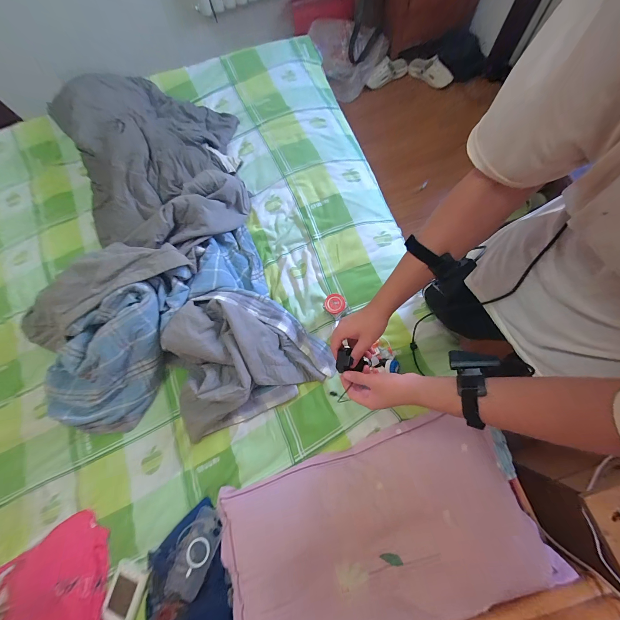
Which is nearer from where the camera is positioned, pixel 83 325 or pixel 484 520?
pixel 484 520

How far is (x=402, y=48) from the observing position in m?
1.664

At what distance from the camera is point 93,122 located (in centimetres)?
95.0

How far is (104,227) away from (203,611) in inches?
45.07

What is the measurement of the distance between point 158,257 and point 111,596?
87.2 cm

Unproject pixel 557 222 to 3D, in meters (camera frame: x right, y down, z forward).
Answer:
(0.394, -0.139, 0.420)

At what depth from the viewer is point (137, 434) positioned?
2.542 feet

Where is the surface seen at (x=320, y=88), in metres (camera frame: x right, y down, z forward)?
(0.050, -1.009, 1.206)

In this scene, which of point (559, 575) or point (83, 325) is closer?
point (559, 575)

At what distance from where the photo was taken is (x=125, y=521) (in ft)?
2.376

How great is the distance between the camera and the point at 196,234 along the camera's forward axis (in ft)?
2.799

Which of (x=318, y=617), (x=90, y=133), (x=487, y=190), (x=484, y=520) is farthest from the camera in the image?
(x=90, y=133)

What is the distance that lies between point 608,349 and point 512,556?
0.547 meters

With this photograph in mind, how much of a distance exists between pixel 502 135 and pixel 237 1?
1712mm

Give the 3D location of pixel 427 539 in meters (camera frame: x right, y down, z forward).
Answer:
(0.277, 0.539, 0.622)

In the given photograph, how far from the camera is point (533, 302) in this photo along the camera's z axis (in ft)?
1.604

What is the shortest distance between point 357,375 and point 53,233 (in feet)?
4.244

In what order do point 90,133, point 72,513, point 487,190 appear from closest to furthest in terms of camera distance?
point 487,190 < point 72,513 < point 90,133

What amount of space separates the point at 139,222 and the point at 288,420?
79.4 cm

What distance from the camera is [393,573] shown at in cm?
60.3

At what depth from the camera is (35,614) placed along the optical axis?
0.649 metres

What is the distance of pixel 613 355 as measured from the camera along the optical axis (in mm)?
392

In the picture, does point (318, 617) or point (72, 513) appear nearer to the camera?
point (318, 617)
